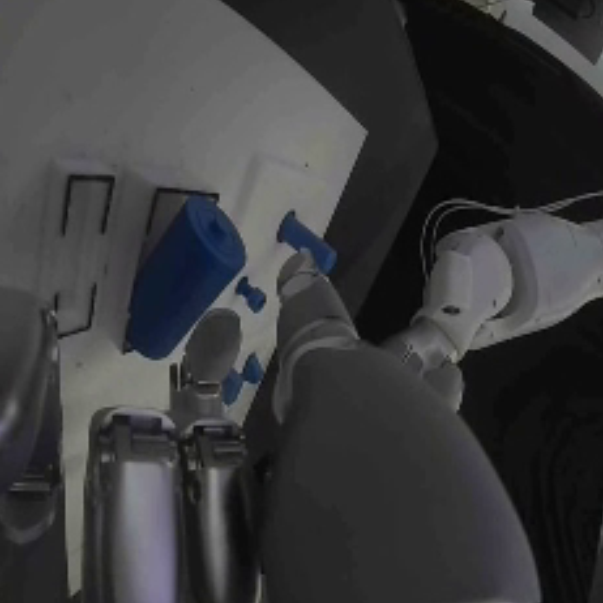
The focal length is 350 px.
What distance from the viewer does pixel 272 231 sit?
0.25 metres

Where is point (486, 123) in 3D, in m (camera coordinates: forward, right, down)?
(1.080, 0.627, -0.494)

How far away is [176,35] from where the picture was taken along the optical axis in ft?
0.41

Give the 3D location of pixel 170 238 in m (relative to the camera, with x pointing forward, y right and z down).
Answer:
(0.137, -0.052, -0.022)

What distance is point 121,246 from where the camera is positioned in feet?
0.43

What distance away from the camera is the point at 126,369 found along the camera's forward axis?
18.5cm

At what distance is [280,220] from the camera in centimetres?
25.6

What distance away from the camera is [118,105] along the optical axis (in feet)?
0.38

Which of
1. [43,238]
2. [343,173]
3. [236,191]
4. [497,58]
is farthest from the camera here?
[497,58]

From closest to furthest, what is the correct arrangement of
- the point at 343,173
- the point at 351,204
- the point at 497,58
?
the point at 343,173 < the point at 351,204 < the point at 497,58

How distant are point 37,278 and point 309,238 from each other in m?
0.17

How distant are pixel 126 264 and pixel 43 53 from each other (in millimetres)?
76

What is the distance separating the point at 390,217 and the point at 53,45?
0.55 metres

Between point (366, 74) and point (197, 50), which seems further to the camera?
point (366, 74)

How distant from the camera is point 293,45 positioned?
0.628 ft

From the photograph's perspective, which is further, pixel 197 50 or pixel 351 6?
pixel 351 6

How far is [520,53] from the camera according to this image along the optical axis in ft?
3.73

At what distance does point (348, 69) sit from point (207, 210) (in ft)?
0.57

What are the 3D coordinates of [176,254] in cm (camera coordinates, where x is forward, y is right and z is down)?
(13.5, -5.0, -1.6)

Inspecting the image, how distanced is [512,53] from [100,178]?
1.54 m

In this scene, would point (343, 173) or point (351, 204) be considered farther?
point (351, 204)

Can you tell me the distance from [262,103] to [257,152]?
0.97 inches

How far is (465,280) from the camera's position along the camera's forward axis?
0.34m
